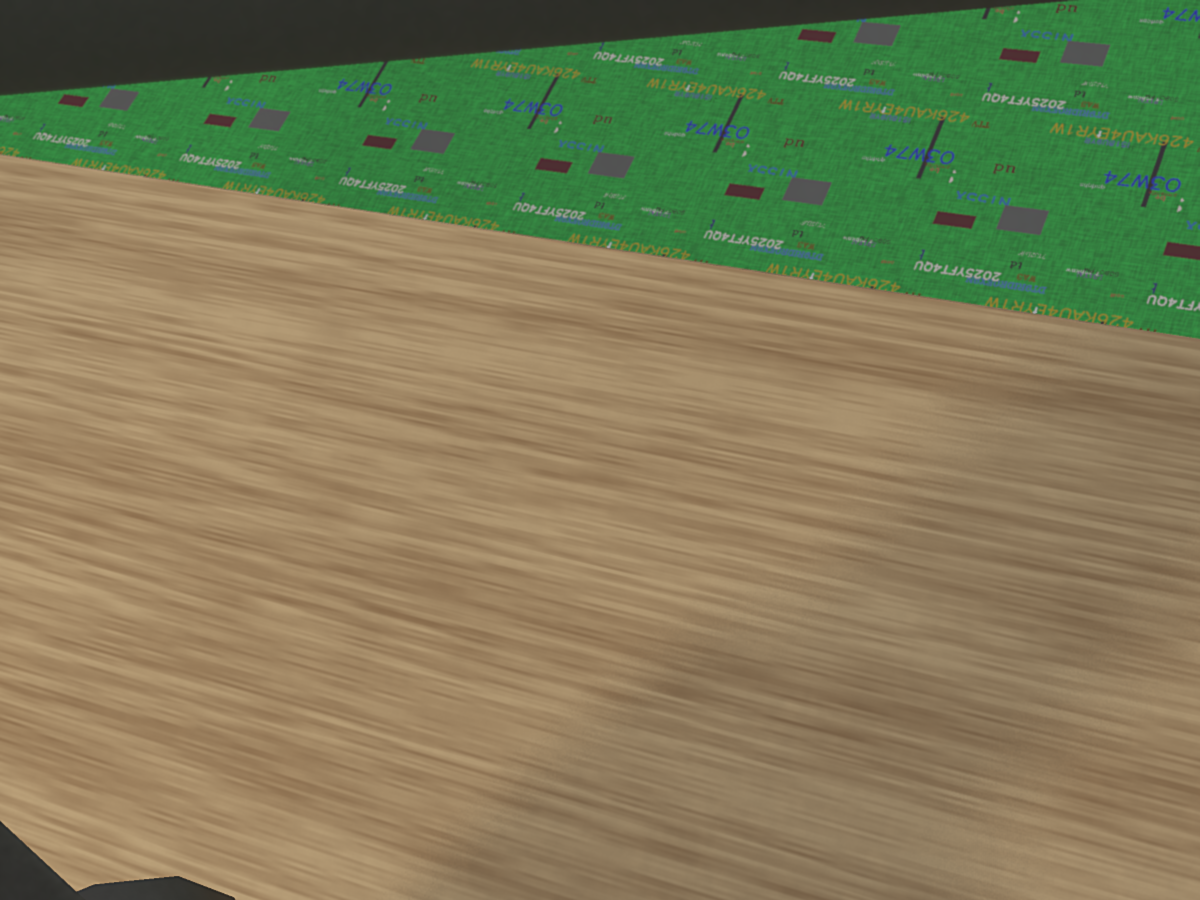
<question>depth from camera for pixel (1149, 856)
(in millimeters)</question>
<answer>516 mm</answer>
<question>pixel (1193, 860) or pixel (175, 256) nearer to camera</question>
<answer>Pixel (1193, 860)</answer>
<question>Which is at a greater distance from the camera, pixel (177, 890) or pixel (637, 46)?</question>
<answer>Pixel (637, 46)</answer>
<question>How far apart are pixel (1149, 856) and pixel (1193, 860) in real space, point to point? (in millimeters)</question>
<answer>11 mm</answer>
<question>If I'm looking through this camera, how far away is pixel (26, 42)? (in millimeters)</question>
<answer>170 mm</answer>
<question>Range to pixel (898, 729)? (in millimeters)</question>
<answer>556 mm</answer>
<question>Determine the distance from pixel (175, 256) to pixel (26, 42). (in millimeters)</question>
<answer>591 mm</answer>
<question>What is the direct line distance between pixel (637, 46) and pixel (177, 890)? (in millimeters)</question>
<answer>1581 mm</answer>
